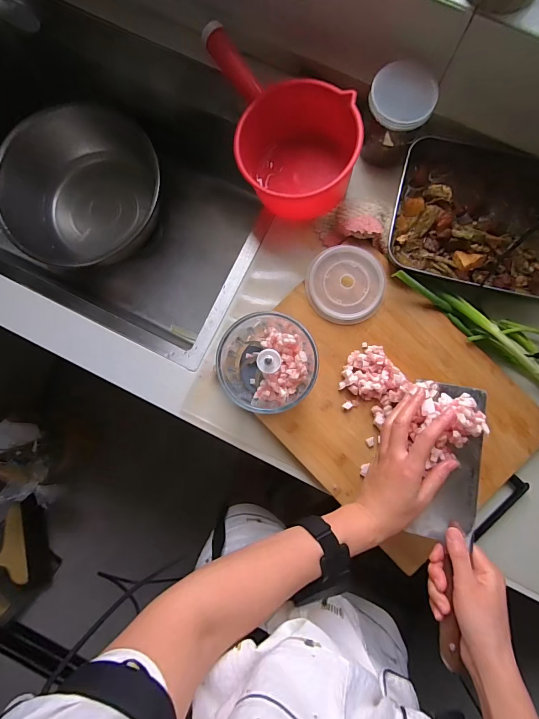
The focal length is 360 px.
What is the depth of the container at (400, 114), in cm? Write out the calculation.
Edges: (415, 62), (376, 167)
Actual size ≈ 15.8 cm
Size in pixels = √((415 - 376)² + (167 - 62)²) = 112 px
Distance = focal length × actual size / size in pixels = 360 × 15.8 / 112 = 50.8 cm
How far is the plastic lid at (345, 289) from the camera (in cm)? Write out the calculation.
Edges: (304, 284), (386, 284)
Actual size ≈ 11.9 cm
Size in pixels = 386 - 304 = 82 px
Distance = focal length × actual size / size in pixels = 360 × 11.9 / 82 = 52.2 cm
